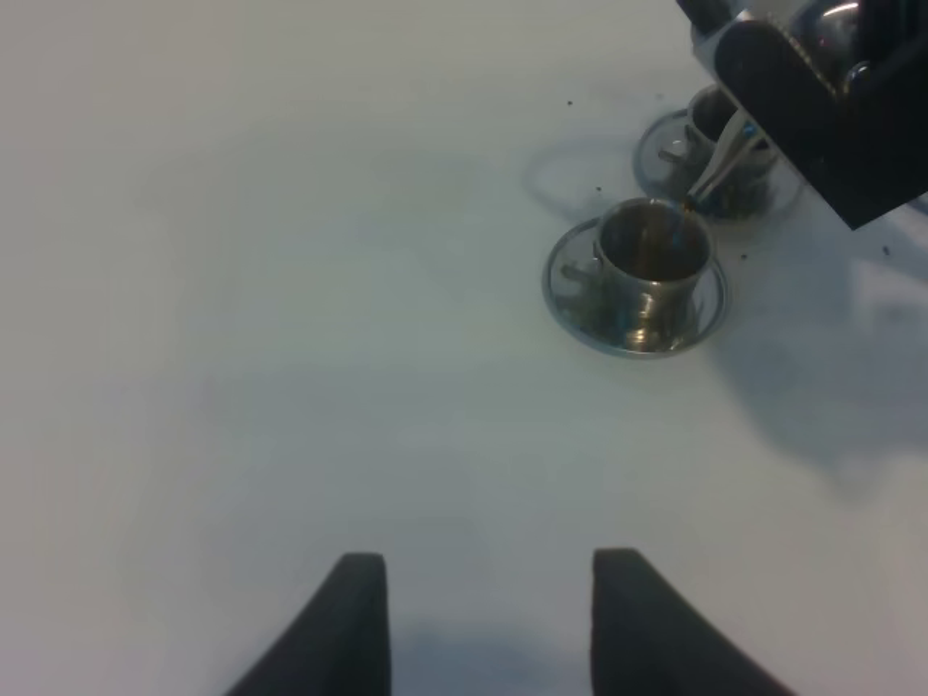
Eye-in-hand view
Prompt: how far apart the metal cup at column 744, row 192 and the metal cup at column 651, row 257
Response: 0.088 m

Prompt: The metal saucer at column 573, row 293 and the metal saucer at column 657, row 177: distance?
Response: 0.104 m

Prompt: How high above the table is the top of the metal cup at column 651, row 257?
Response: 0.050 m

